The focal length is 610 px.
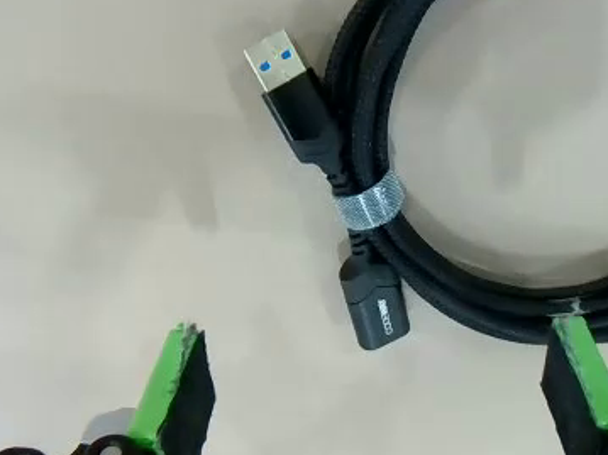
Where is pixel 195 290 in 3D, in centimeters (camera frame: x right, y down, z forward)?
(-3.4, 2.0, 19.1)

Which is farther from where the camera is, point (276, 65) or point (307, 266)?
point (307, 266)

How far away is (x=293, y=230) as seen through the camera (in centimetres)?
18.1

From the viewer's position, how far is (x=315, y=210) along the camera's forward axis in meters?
0.177

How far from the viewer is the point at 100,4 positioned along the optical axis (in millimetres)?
145

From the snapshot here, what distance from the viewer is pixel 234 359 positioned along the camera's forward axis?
0.206 metres

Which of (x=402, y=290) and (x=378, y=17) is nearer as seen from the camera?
(x=378, y=17)

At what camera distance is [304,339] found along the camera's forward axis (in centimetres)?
20.2

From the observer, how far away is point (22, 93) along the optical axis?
0.157 m

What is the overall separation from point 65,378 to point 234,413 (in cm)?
6.4

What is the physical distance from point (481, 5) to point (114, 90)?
100 mm

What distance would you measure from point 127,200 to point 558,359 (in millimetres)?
123

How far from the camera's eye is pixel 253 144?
0.166 metres

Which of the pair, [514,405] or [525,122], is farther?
[514,405]

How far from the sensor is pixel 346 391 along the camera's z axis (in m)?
0.215

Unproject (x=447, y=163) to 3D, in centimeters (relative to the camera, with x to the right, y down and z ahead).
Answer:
(4.1, -1.8, 17.0)

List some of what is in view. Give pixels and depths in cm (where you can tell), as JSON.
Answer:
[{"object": "metal plug", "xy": [281, 70], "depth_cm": 14.7}, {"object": "small grey band", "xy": [370, 210]}]
